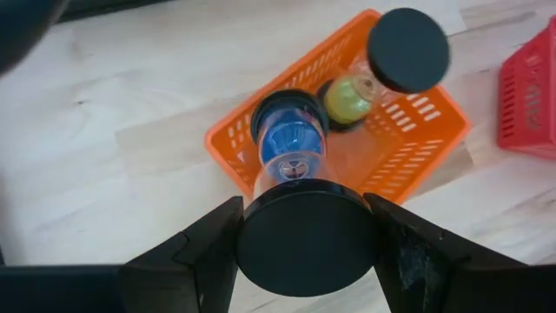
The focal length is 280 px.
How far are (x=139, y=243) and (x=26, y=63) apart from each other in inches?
6.19

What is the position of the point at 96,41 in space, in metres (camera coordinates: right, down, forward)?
(-0.142, -0.092, 0.217)

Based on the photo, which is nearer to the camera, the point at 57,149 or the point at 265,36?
the point at 57,149

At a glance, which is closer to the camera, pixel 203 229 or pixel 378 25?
pixel 203 229

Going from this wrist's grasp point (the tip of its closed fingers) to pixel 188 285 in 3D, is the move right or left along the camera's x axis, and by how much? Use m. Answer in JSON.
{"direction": "left", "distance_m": 0.028}

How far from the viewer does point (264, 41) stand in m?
0.24

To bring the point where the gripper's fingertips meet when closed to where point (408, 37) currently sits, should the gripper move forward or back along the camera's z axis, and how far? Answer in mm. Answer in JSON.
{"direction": "forward", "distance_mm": 39}

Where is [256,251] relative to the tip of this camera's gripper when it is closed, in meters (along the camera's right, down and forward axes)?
(-0.017, 0.008, -0.026)

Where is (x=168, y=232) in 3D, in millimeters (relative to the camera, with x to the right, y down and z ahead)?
(-82, 54, 208)

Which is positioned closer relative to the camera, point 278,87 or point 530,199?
point 278,87

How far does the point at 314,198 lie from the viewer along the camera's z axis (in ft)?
0.26

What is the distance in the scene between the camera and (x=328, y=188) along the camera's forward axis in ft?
0.27

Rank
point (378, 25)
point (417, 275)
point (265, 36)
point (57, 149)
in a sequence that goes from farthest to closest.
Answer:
point (265, 36), point (57, 149), point (378, 25), point (417, 275)

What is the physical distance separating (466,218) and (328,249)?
0.751ft

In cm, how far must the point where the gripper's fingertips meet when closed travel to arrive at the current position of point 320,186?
3.0

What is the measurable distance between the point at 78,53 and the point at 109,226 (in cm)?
13.4

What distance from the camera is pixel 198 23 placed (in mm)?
233

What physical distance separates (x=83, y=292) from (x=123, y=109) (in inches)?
8.23

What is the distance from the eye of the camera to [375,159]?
24.2 cm

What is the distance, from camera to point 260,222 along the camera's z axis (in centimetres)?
8.0

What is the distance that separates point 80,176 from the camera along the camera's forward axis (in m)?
0.20

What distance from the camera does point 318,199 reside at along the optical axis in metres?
0.08

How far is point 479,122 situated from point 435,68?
16.3cm

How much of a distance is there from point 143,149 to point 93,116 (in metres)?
0.04

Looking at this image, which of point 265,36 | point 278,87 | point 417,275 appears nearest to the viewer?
point 417,275

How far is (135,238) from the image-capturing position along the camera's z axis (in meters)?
0.20

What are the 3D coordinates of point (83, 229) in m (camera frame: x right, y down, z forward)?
(-0.139, 0.050, 0.198)
